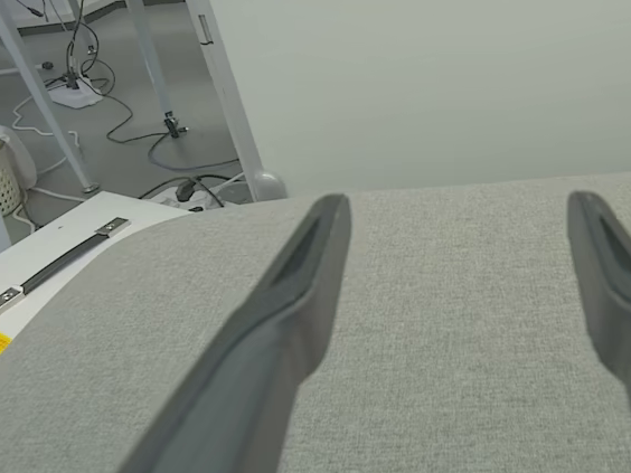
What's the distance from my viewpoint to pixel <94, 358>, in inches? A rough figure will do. 13 in
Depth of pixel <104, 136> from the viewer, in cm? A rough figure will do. 148 cm
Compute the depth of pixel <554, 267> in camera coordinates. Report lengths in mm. 299 mm
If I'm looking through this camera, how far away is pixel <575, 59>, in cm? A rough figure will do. 51 cm
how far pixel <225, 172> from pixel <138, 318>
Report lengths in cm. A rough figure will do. 89 cm
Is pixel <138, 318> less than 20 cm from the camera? nope
